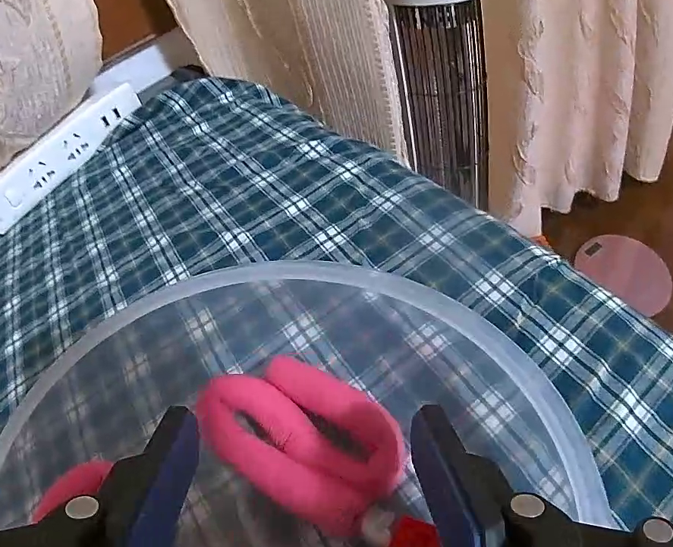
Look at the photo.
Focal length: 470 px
Are the camera and the surface at [592, 212] more than 100 in apart? Answer yes or no.

no

Please tell me the depth of the surface at [181, 179] as seen from the camera. (in inches) Tell me briefly.

Close to 12.4 in.

Range to the surface at [529, 182]? (in inches) Answer in a sentence.

I'd estimate 33.9 in.

Which is further into the scene, the surface at [375, 313] or the surface at [643, 137]? Answer in a sentence.

It would be the surface at [643, 137].

Checking: how far is the surface at [602, 201] from my camera right now? (in inches) Tell me briefly.

About 46.8 in from the camera.

From where this photo was taken, how far away is the surface at [295, 287]? (in inches) Tell me briefly.

Somewhere near 7.5 in.

